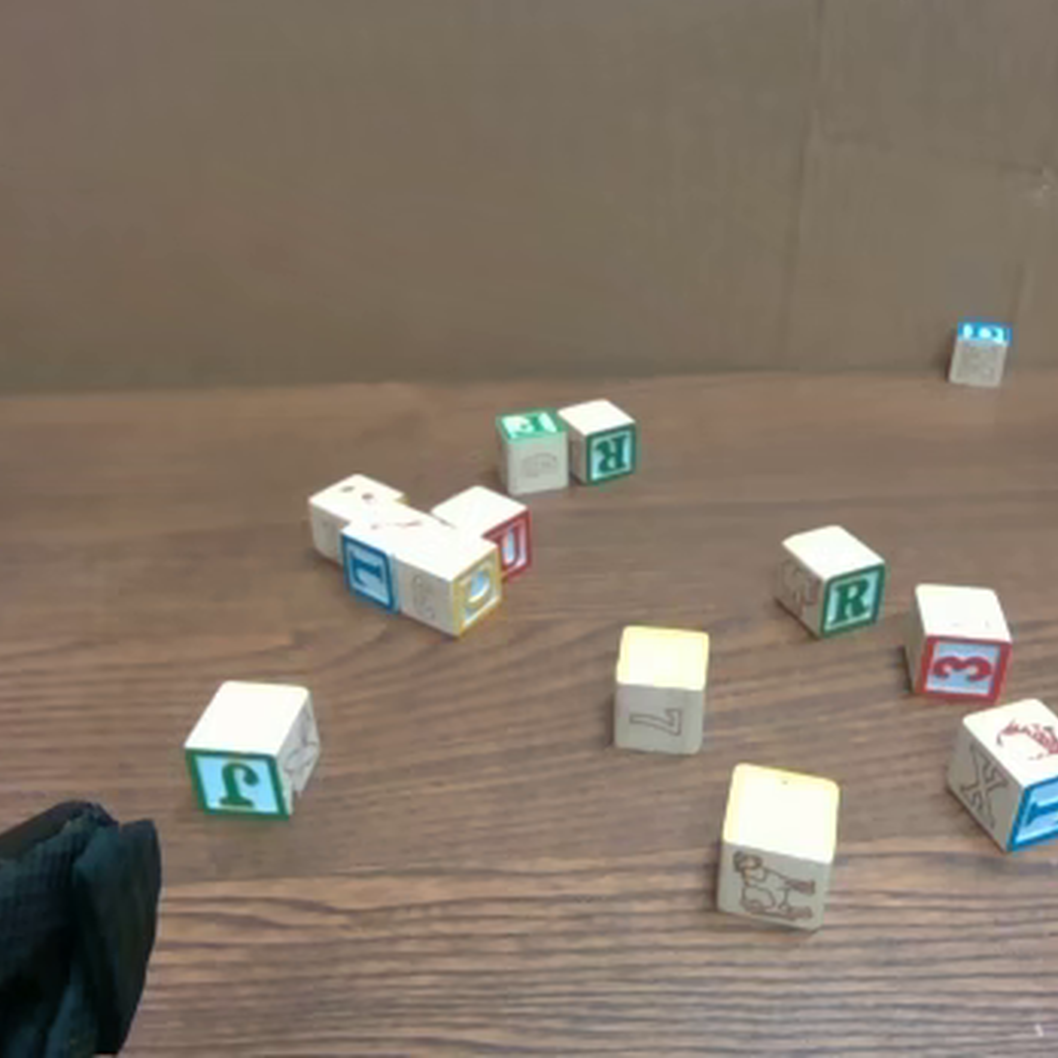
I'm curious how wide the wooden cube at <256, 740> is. 1.6 in.
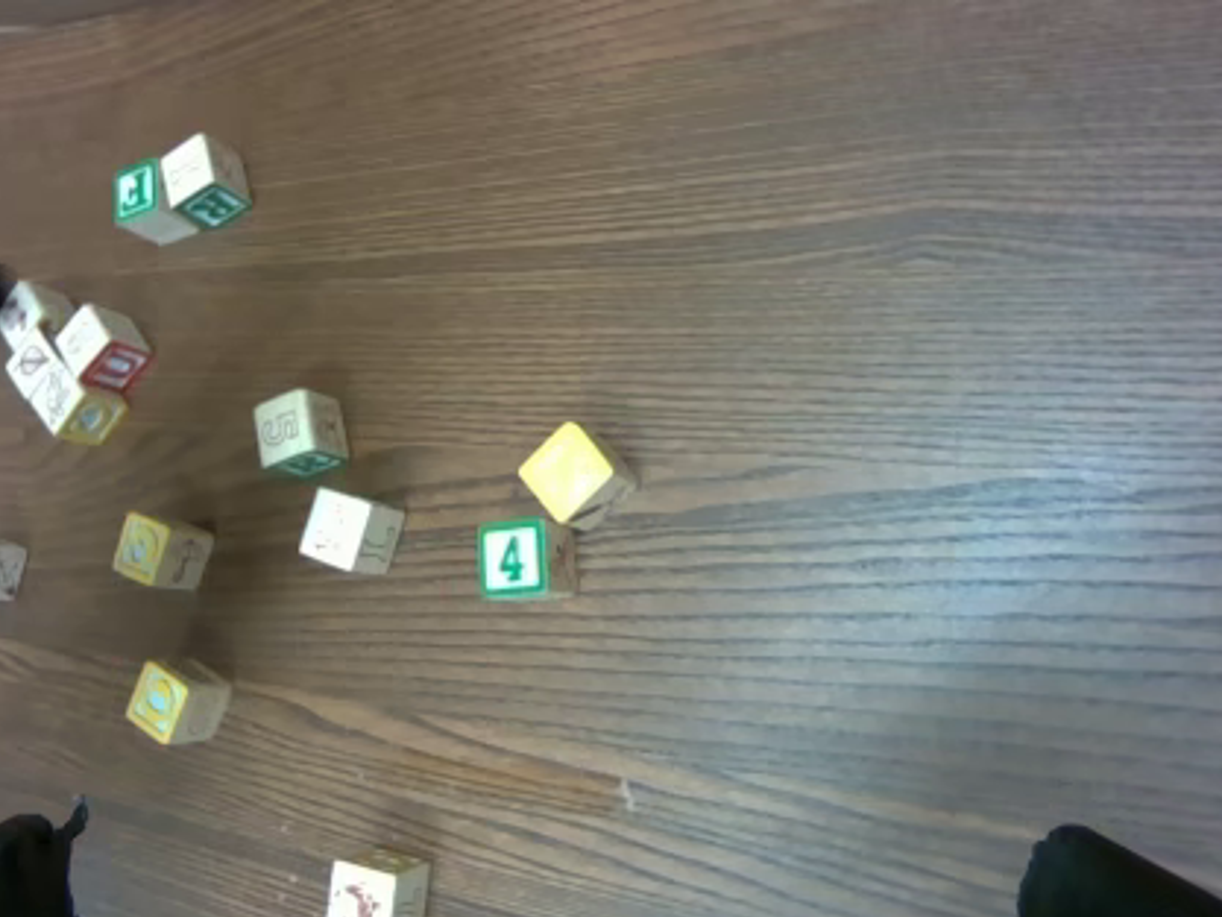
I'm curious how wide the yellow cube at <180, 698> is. 1.6 in.
